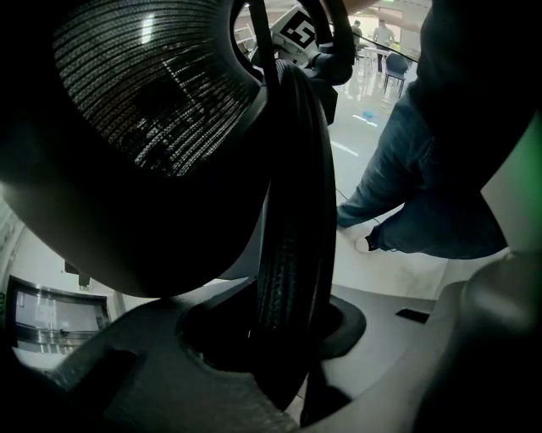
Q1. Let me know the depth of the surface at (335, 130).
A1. 139.2cm.

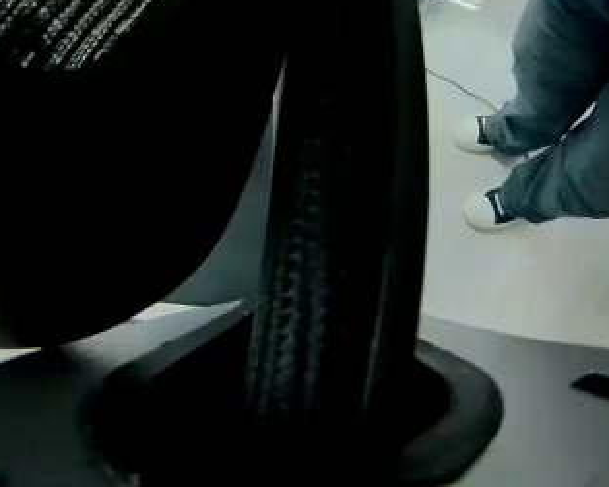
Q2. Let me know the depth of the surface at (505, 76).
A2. 93.4cm.

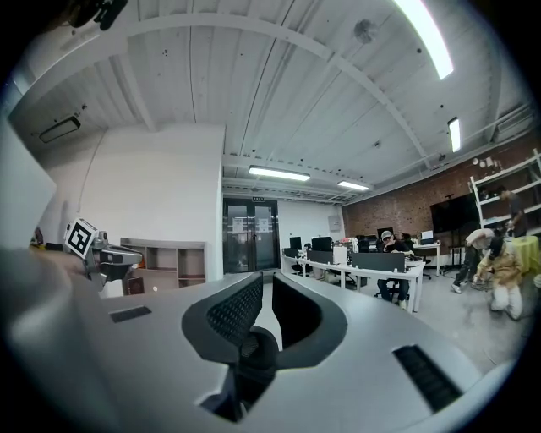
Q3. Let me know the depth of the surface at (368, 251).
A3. 301.8cm.

